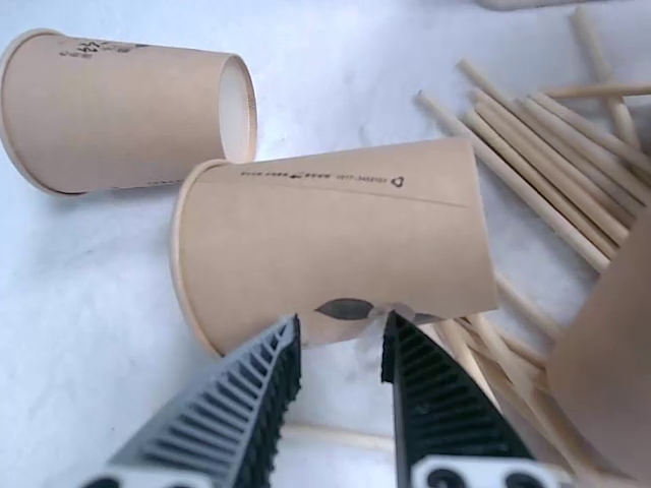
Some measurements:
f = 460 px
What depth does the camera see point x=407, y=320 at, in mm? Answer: 127 mm
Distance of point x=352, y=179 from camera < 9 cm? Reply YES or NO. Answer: NO
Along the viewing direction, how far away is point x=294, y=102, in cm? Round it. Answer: 22 cm
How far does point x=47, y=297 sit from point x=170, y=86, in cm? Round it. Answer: 12 cm
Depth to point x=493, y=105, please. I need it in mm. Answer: 193 mm
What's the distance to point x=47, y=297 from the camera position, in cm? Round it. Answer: 21 cm
